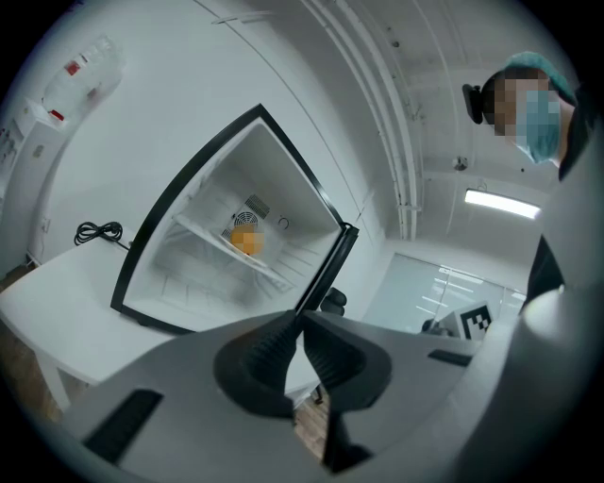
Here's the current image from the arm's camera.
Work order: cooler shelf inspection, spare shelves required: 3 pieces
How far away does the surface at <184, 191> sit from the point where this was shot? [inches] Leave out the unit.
7.0
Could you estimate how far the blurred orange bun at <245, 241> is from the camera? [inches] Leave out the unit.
13.7
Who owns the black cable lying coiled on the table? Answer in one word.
Unknown
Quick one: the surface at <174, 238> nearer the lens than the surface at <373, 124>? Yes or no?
yes
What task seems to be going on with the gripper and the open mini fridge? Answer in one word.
Retrieving
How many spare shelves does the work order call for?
3 pieces
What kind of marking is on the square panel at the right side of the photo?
A black and white blocky marker
